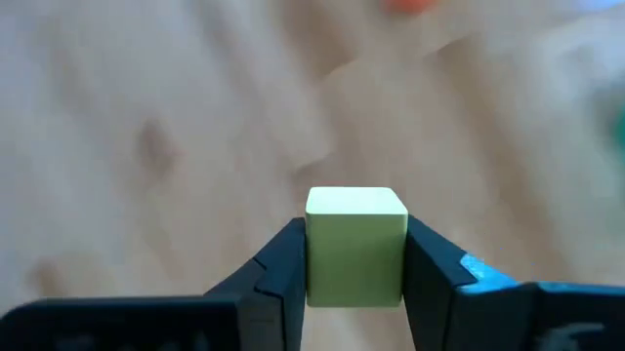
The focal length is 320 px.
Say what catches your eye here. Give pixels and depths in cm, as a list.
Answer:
- yellow-green cube (355, 247): 9.2 cm

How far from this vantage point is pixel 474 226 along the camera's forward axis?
0.744 ft

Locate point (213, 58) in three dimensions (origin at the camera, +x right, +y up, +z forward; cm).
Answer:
(-7.0, 7.9, 21.2)

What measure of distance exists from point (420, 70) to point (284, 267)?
0.195 metres

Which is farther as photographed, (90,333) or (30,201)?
(30,201)

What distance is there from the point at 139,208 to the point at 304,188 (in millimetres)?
111

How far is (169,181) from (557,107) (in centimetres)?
28.1

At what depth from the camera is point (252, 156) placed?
0.215 meters

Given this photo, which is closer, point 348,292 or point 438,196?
point 348,292

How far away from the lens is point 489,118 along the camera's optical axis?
0.226 meters

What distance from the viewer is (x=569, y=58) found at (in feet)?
0.755

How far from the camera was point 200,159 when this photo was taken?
21.3cm

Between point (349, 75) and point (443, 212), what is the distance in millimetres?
117

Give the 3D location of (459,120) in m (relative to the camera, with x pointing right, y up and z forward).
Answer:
(0.101, 0.040, 0.225)

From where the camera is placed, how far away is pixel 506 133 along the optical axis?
228 mm

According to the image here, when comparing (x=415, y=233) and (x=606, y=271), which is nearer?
(x=415, y=233)

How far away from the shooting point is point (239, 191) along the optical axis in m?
0.215

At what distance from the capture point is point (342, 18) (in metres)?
0.218
